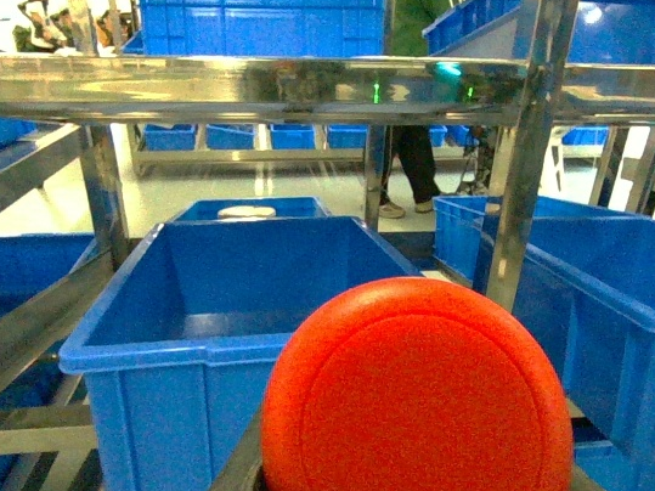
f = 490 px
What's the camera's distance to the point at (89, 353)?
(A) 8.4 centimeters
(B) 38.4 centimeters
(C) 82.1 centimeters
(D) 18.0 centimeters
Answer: (B) 38.4 centimeters
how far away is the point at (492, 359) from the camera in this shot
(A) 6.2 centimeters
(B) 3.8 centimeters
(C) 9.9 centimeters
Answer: (A) 6.2 centimeters
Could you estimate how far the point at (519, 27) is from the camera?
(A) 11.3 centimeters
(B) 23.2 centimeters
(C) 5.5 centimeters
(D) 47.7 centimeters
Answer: (D) 47.7 centimeters
